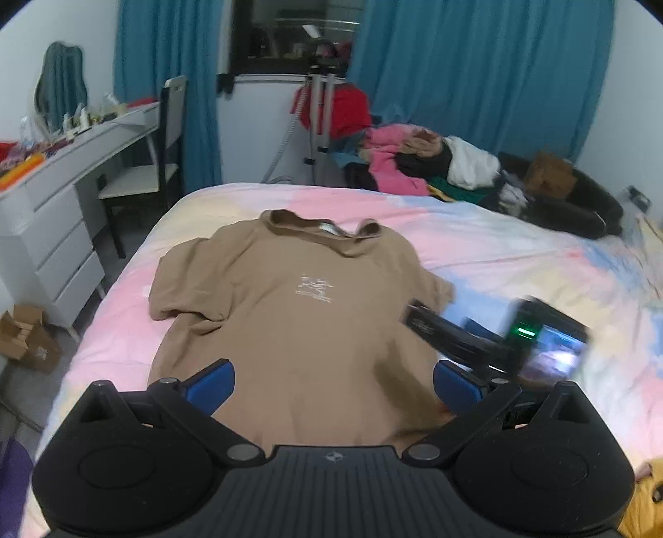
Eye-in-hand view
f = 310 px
lens-to-tan cotton T-shirt at (298, 315) distance	44.3cm
the point at (435, 294) z distance from camera	52.6cm
the tan cotton T-shirt at (298, 315) ↔ the point at (289, 145) distance	148.2cm
